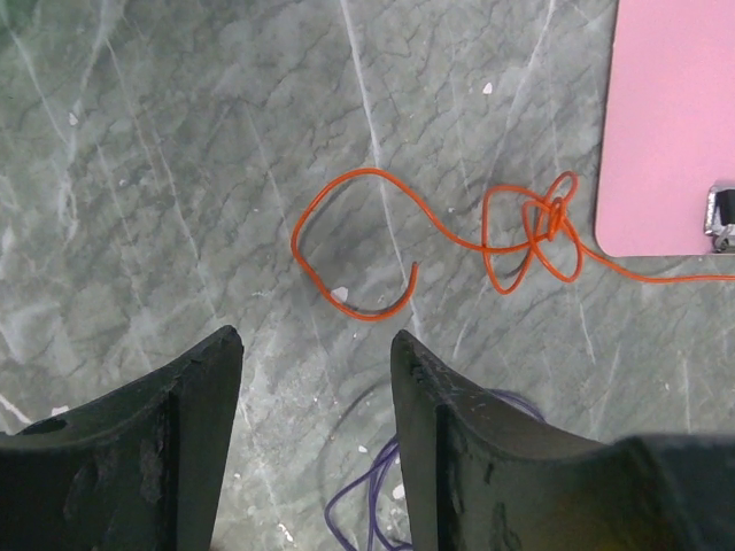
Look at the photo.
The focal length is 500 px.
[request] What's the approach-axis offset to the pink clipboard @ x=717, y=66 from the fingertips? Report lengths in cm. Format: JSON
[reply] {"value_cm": 12.2}
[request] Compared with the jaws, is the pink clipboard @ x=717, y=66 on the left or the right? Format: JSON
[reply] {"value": "right"}
